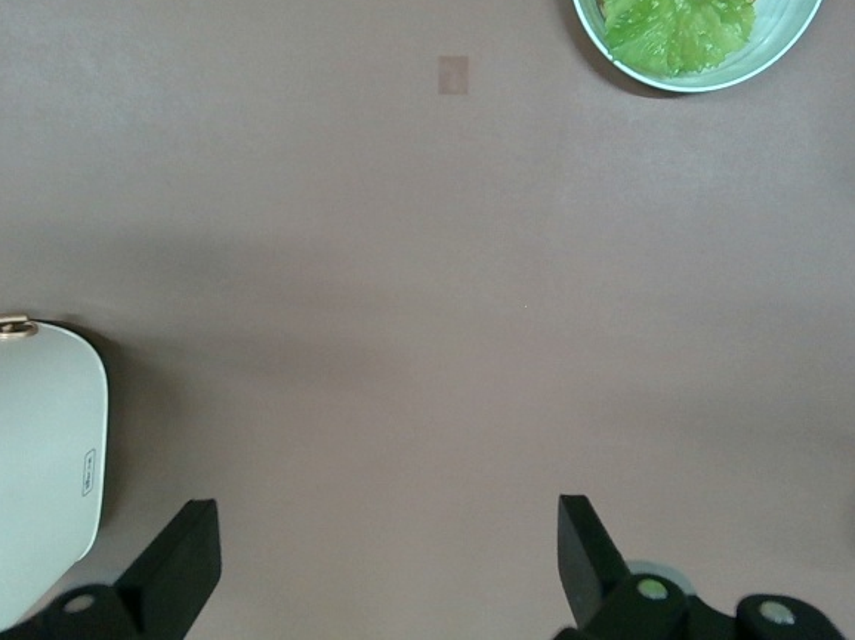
tcp to the white toaster located at column 27, row 380 along the approach axis, how far
Measure in mm.
Answer:
Approx. 248 millimetres.
Could you work out how far sideways the hand needs to shift to line up with the white toaster located at column 27, row 380? Measure in mm.
Answer:
Left by 282 millimetres.
